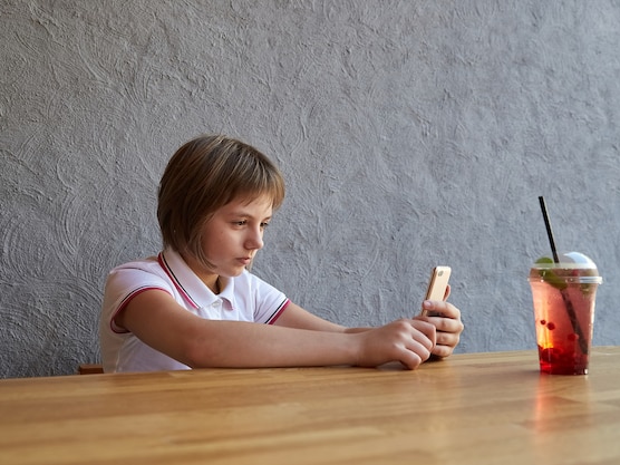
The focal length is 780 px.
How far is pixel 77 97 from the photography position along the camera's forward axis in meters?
1.87

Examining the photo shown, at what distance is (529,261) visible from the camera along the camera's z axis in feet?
8.26

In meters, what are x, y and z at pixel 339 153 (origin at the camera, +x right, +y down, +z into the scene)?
(0.08, -0.22, 2.22)

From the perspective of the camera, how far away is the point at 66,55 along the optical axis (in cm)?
186

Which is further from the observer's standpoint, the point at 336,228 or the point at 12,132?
the point at 336,228

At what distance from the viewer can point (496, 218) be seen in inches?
97.4

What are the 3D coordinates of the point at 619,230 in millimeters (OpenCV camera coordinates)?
(1059, -8, 2680)

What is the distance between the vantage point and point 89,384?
0.94m

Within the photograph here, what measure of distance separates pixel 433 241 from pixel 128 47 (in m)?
1.05

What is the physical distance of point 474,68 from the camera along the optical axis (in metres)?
2.45

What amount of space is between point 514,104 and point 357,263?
776mm

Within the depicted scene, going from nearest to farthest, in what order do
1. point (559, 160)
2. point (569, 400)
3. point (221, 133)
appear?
point (569, 400), point (221, 133), point (559, 160)

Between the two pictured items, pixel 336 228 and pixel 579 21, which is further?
pixel 579 21

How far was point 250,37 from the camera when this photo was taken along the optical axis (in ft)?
6.87

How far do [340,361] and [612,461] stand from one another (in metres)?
0.65

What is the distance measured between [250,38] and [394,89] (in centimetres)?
47

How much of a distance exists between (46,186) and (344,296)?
0.86 metres

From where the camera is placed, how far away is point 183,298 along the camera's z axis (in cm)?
154

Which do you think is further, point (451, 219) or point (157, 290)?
point (451, 219)

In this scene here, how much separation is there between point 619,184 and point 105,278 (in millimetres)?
1772

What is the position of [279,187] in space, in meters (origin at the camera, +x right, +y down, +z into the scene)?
(-0.06, -0.09, 1.64)

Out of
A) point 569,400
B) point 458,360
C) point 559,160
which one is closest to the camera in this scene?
point 569,400

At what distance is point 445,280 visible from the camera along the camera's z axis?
1.41 metres
